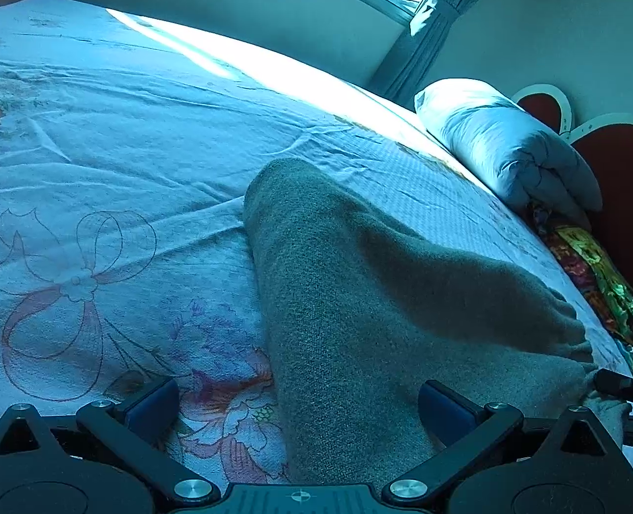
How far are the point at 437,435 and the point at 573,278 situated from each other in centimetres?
79.9

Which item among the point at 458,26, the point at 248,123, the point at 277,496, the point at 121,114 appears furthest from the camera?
the point at 458,26

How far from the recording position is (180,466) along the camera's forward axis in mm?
64

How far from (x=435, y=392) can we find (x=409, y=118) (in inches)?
45.13

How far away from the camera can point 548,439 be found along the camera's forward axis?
67mm

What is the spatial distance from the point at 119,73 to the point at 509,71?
1744 mm

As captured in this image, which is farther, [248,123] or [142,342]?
[248,123]

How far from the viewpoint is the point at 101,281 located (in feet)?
0.472

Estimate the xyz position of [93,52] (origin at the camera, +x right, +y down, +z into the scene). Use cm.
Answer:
(-31.2, -30.6, 39.8)

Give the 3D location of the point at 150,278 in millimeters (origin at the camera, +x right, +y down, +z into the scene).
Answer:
(-77, 9, 158)

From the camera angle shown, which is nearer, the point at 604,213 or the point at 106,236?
the point at 106,236

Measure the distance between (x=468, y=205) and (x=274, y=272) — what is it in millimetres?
503

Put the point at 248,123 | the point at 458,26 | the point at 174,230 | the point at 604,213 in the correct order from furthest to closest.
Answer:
the point at 458,26 → the point at 604,213 → the point at 248,123 → the point at 174,230

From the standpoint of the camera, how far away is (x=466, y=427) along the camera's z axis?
0.314ft

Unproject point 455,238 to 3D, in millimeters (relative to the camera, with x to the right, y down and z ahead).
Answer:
(165, -24, 417)

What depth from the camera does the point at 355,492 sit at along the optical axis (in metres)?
0.058

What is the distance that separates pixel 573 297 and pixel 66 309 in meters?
0.777

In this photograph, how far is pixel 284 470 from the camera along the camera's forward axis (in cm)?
11.3

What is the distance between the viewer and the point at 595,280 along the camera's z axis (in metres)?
0.679

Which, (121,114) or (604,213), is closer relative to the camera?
(121,114)

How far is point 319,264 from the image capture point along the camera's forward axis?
152mm

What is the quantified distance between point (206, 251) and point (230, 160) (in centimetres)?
13.0

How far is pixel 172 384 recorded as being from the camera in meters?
0.115
